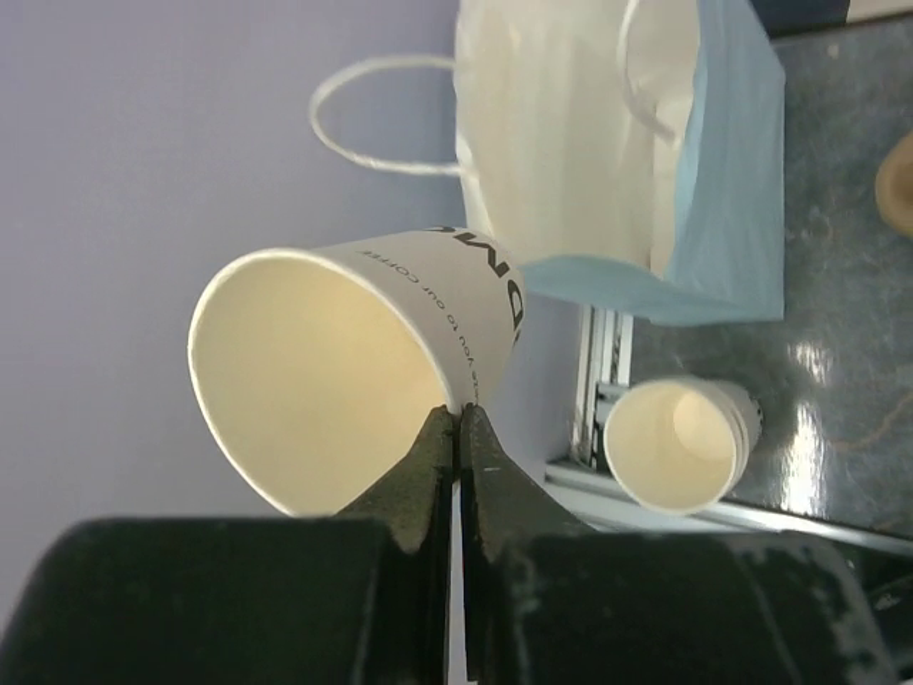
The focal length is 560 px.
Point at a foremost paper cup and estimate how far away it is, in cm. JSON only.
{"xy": [324, 353], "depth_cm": 19.3}
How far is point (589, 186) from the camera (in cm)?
45.9
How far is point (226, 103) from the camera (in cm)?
28.4
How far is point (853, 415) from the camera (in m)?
0.426
